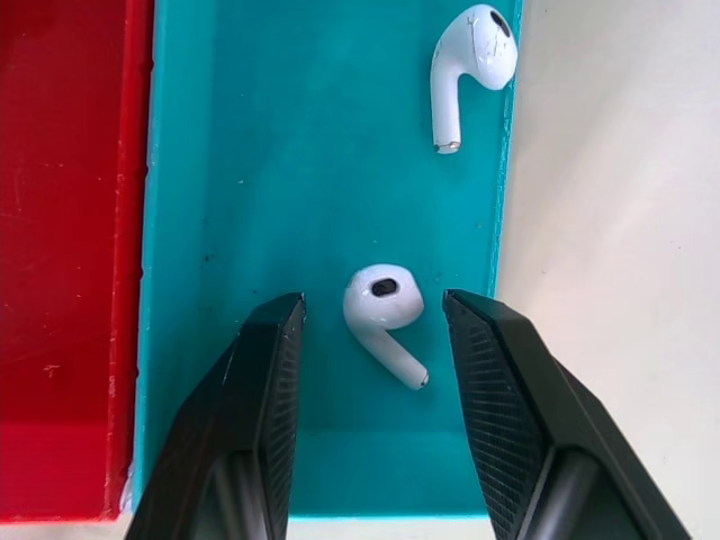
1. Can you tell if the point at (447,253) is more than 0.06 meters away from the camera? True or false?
true
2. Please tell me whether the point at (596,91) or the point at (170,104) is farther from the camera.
the point at (596,91)
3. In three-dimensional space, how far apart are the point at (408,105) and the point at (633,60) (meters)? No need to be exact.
approx. 0.07 meters
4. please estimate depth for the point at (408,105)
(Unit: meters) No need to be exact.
approx. 0.11 meters
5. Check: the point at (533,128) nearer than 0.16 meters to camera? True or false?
true
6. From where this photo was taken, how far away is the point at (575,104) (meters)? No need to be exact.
approx. 0.12 meters
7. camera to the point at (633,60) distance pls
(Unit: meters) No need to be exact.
approx. 0.12 meters
